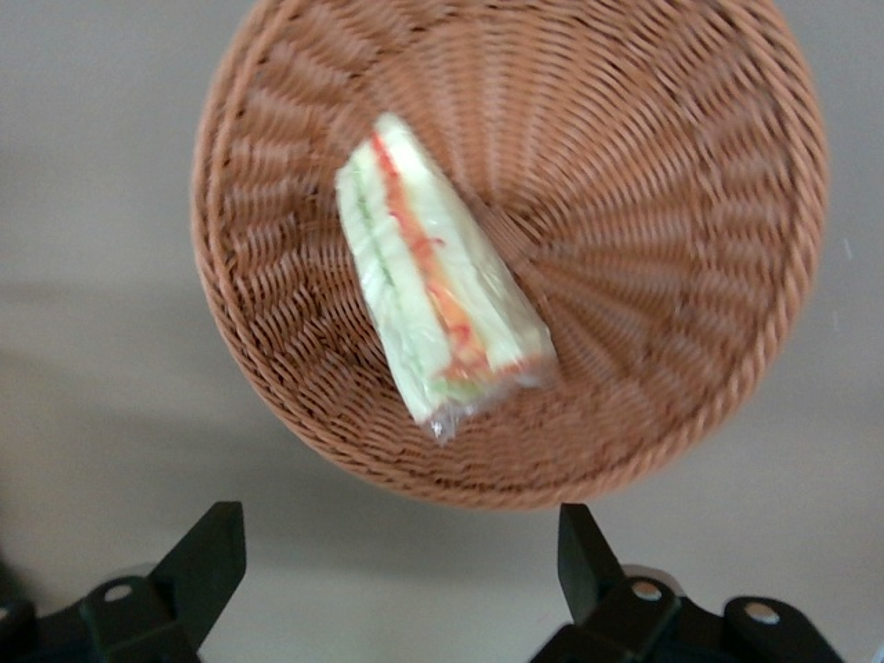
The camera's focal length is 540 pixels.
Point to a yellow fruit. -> no yellow fruit in this image
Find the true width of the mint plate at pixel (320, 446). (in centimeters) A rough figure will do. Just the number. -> can't see any mint plate
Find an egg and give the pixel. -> not in the image
